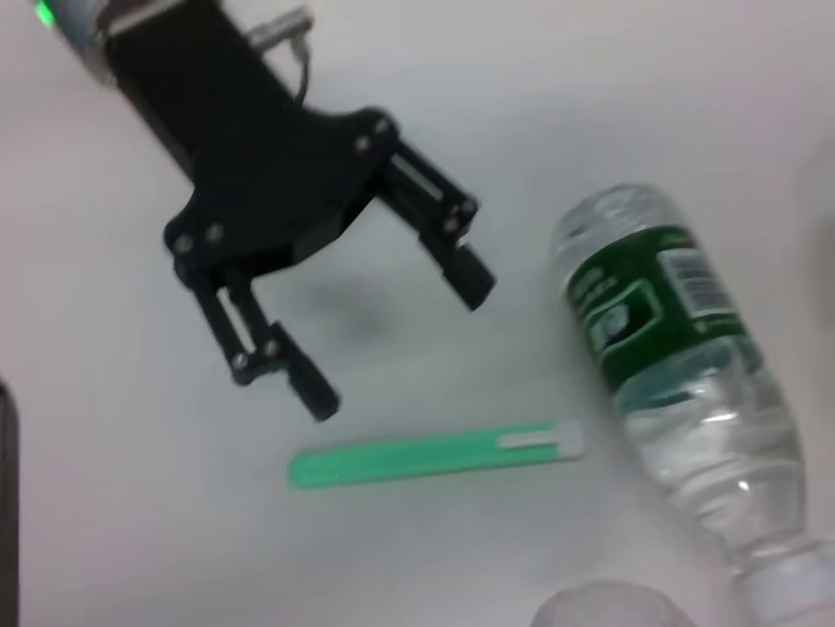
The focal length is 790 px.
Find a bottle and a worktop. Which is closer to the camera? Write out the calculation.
Bottle: pixel (680, 392), depth: about 29.4 cm
Worktop: pixel (131, 549), depth: about 34.1 cm
Comparison: 29.4 < 34.1
Answer: bottle
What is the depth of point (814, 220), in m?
0.39
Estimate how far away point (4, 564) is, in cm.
33.9
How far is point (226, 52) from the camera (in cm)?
26.4
